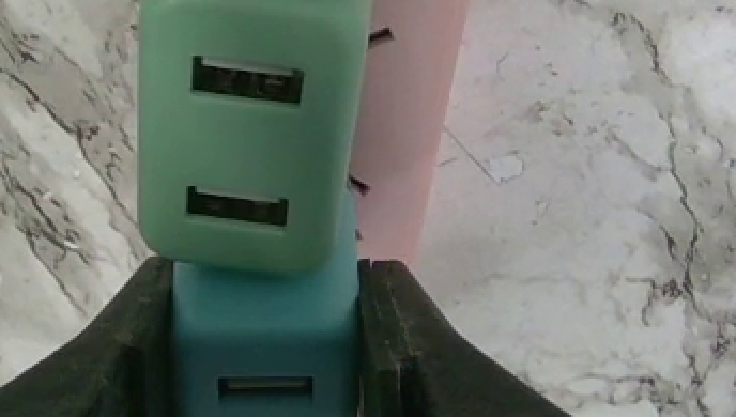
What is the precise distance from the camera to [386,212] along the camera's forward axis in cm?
17.7

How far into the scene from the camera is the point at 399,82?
6.20 inches

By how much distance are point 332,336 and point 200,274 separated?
20 mm

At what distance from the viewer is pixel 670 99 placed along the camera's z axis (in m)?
0.187

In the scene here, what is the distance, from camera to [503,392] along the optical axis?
90 mm

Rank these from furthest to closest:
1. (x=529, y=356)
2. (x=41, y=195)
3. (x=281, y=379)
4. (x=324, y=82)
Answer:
(x=529, y=356)
(x=41, y=195)
(x=281, y=379)
(x=324, y=82)

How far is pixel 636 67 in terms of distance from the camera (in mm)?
183

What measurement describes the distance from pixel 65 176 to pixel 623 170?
0.121 m

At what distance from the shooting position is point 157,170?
111 mm

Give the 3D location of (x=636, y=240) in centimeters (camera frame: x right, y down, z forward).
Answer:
(5.9, 0.7, 20.9)

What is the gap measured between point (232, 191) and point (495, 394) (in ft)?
0.136

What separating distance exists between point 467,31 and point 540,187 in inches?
1.60

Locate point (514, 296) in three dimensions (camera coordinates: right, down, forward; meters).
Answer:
(0.034, 0.020, 0.219)

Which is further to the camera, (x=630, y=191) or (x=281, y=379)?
(x=630, y=191)

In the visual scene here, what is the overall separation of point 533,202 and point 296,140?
0.105m

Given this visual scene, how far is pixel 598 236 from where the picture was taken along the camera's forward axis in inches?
8.20

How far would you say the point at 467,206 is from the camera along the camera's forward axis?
204mm

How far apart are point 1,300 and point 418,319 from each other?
0.487 ft

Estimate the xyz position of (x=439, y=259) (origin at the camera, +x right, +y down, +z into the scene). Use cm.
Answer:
(1.6, 1.1, 21.3)

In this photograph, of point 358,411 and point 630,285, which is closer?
point 358,411

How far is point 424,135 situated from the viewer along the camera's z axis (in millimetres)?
168

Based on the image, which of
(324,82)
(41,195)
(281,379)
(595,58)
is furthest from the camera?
(41,195)

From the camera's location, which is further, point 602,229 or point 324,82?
point 602,229
